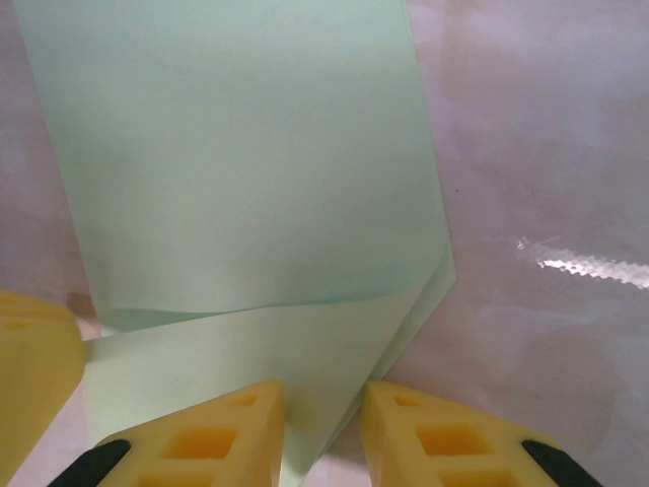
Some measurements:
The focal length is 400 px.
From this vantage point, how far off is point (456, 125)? 80 mm
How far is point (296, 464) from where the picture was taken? 98 mm
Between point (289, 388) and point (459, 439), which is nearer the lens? point (459, 439)
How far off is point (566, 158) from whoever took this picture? 76 mm
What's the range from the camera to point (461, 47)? 78 mm
